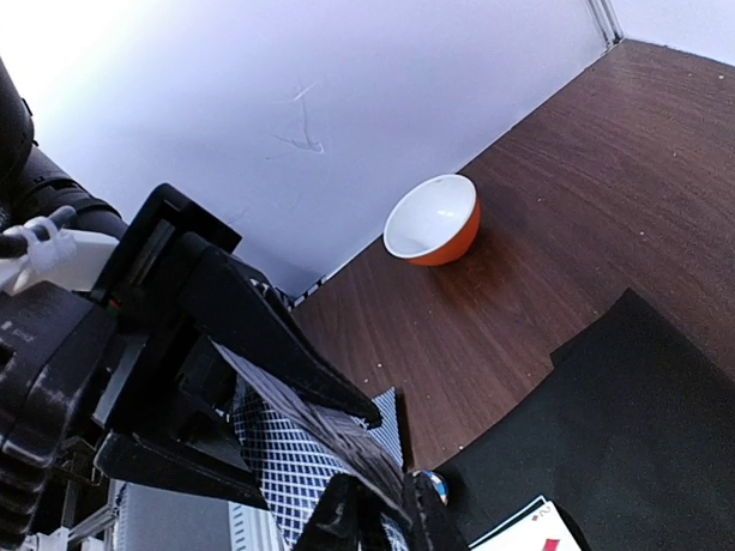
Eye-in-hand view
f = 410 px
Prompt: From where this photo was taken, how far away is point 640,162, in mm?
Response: 350 mm

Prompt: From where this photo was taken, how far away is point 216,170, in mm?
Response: 542 mm

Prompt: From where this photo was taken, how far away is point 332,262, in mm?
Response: 672 mm

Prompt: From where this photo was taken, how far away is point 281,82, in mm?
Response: 493 mm

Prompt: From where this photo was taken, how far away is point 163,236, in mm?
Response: 116 mm

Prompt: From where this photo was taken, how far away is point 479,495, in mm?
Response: 277 mm

